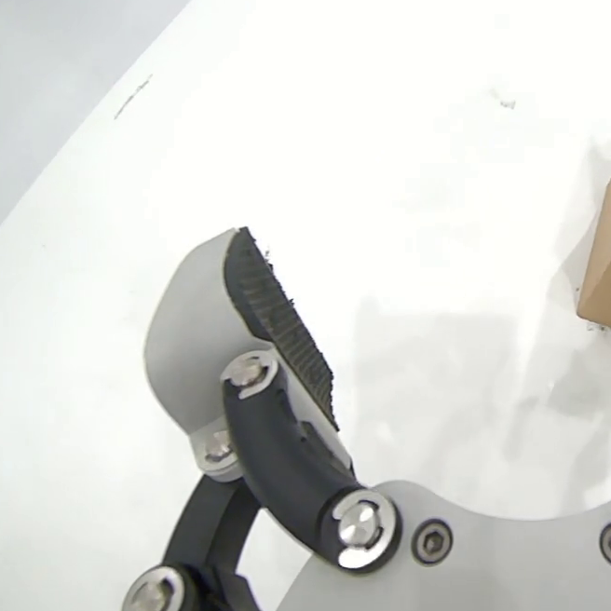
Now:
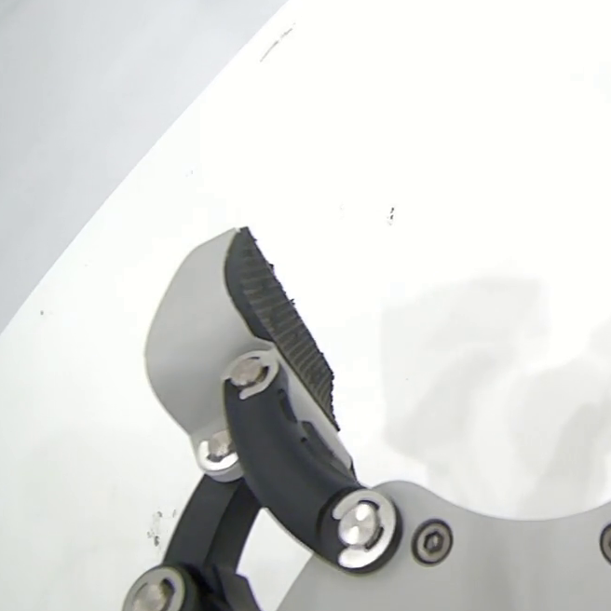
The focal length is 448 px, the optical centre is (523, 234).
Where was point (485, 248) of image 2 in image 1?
[373, 277]
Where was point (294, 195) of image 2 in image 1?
[158, 253]
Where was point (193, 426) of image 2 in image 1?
on the gripper
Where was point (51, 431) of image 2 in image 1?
out of view
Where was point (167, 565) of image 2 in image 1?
on the gripper
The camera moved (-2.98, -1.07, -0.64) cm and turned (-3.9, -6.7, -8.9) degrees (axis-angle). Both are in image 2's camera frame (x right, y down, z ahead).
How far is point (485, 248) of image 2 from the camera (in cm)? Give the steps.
Match in image 1: (373, 277)
Lens distortion: small
With the camera's turn undone = (373, 277) rotated by (3.9, 6.7, 8.9) degrees = (427, 227)
Parallax in x = 427 - 485 = -58 px
Pixels from centre = 427 - 523 = -96 px
Depth = (focal length * move right - pixels from centre * move ahead) / parallax = (448 * (-2.98) - (-96) * (-0.64)) / (-58) = (-1335.04 - 61.44) / (-58) = -1396.48 / (-58) = 24.1 cm
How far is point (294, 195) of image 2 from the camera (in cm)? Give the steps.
Match in image 1: (158, 253)
Lens distortion: too large to triangulate
Estimated depth ~ 24.2 cm
